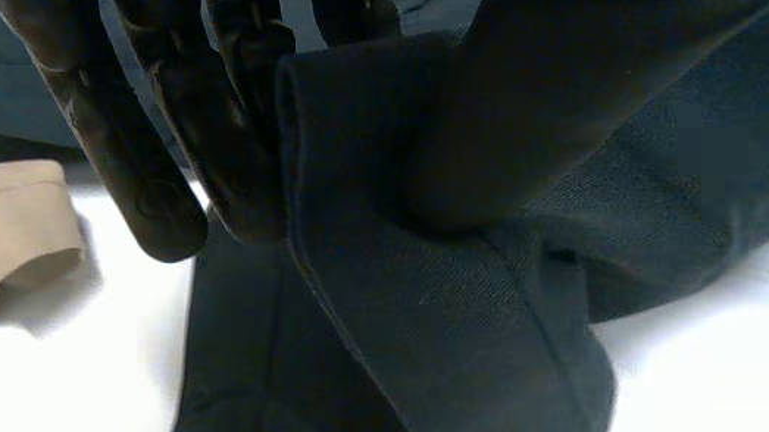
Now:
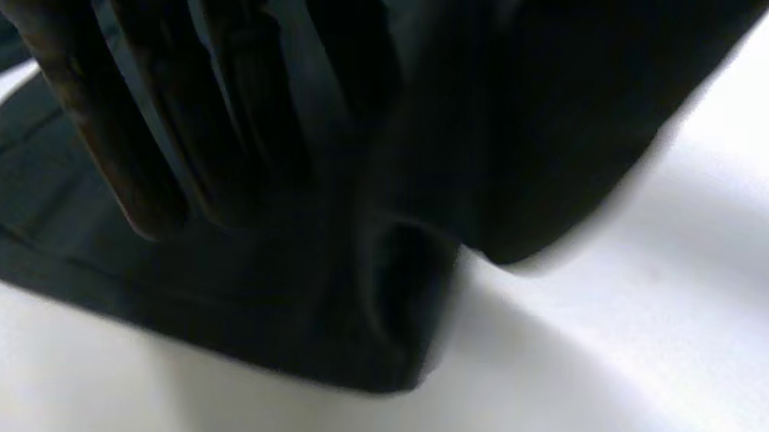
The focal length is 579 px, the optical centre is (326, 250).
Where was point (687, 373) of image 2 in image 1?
out of view
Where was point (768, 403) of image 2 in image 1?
out of view
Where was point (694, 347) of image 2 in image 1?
out of view
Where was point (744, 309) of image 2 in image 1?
out of view
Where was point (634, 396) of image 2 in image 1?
out of view
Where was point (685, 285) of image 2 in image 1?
out of view
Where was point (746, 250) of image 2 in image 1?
out of view
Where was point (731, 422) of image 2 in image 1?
out of view
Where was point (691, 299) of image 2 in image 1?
out of view
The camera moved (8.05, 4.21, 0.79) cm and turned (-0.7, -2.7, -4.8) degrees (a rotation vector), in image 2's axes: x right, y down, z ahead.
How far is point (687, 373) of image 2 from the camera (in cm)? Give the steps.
Same point in image 1: out of view, so can't triangulate
Depth ≈ 17.1 cm
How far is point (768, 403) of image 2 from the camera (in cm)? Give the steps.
Same point in image 1: out of view, so can't triangulate
Depth ≈ 16.5 cm
